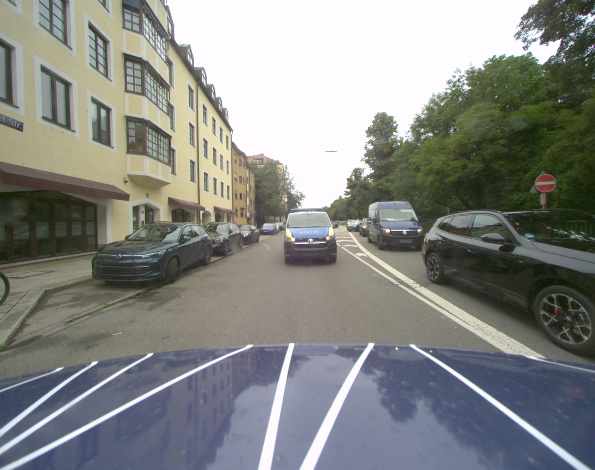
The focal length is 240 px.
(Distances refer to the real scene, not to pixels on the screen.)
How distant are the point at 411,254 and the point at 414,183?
45.5 ft

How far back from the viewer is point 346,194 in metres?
67.1

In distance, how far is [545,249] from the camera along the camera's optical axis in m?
4.03

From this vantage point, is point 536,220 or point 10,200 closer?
point 10,200

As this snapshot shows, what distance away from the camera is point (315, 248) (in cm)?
798

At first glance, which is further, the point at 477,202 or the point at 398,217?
the point at 477,202

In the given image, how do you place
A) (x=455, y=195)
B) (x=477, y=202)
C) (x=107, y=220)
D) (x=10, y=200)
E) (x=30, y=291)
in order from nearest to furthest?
(x=30, y=291)
(x=10, y=200)
(x=107, y=220)
(x=477, y=202)
(x=455, y=195)

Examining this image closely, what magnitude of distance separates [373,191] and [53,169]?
145ft

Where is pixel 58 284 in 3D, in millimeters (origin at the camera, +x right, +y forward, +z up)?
(-6528, 6313, -1332)

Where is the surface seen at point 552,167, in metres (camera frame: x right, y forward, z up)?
(12.96, 12.19, 3.44)

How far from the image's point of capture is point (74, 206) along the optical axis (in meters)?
9.39

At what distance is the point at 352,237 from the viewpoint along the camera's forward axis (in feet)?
67.4

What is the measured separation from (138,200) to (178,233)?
7.66m

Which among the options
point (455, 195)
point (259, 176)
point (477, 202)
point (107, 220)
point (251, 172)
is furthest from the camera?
point (259, 176)

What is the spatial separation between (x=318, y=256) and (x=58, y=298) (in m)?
6.87

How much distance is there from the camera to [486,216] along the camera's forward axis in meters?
21.5

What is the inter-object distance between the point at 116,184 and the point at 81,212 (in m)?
2.14

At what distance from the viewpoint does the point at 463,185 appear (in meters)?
21.9

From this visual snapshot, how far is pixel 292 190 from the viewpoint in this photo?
2500 inches

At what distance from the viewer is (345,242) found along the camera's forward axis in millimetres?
16847

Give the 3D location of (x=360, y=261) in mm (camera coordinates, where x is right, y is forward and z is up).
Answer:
(2514, 9526, -1050)

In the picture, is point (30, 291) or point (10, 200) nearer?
point (30, 291)

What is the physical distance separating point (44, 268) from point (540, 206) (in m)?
23.8
